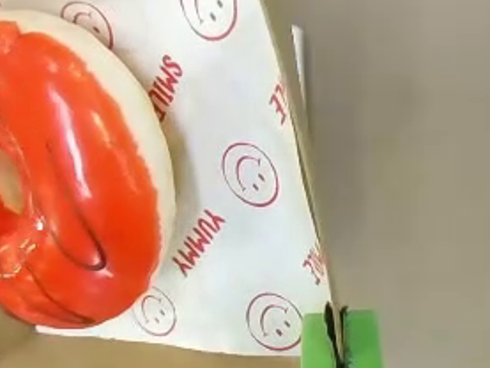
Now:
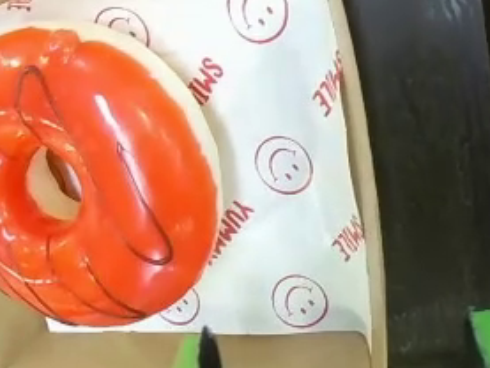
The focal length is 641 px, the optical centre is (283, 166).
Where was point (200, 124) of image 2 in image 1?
moved
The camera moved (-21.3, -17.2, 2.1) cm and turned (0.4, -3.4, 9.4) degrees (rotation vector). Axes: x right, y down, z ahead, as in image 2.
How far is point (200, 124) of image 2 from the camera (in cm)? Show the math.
Same point in image 1: it moved, so can't triangulate
Depth by eye: about 15.9 cm
